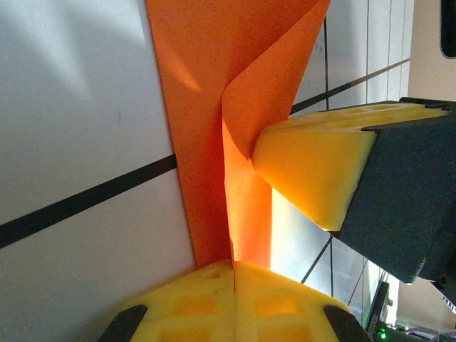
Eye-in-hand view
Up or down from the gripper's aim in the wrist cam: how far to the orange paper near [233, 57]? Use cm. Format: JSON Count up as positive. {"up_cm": 6.5}
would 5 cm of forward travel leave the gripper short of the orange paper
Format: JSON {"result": false}
